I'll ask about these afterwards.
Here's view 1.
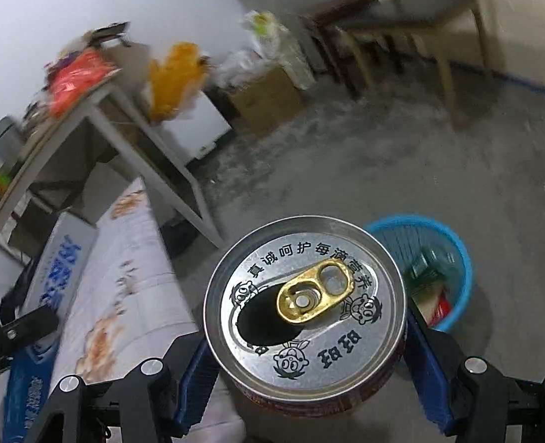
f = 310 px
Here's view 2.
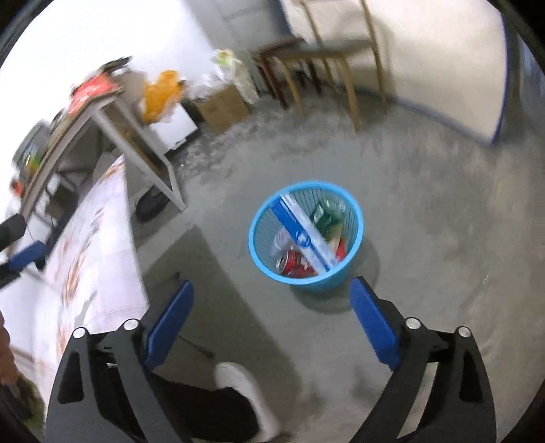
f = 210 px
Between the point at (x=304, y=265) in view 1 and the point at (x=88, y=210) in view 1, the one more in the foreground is the point at (x=304, y=265) in view 1.
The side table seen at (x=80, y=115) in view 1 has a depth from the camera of 717 mm.
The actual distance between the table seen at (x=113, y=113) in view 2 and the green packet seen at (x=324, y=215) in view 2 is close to 1689 mm.
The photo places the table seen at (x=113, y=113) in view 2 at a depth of 1085 mm.
